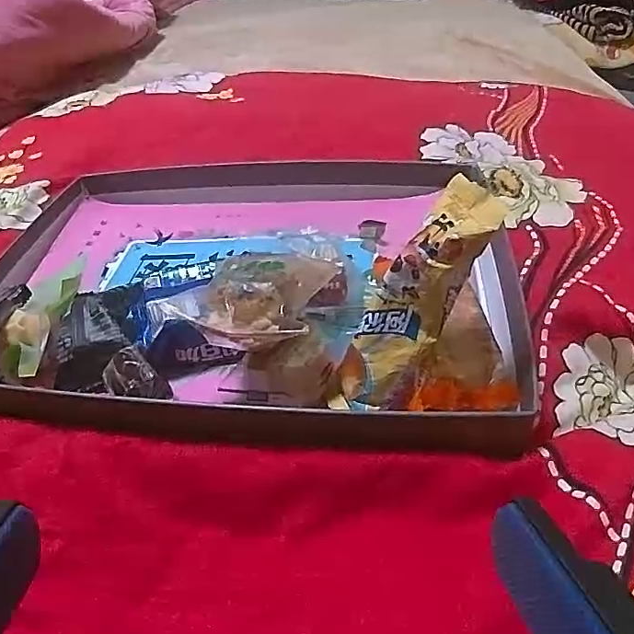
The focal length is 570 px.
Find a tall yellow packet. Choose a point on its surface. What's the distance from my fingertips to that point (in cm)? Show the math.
Where the fingertips would meet: at (274, 497), depth ≈ 12.9 cm
Tall yellow packet: at (406, 309), depth ≈ 22.3 cm
Ahead = object depth − fingertip depth = 22.3 − 12.9 = 9.4 cm
Right of the fingertips ≈ 5.4 cm
Down from the fingertips ≈ -4.9 cm
Total distance = √(ahead² + right² + down²) = √(9.4² + 5.4² + (-4.9)²) = 11.9 cm
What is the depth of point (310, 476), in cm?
21.3
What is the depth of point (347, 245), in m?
0.350
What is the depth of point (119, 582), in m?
0.199
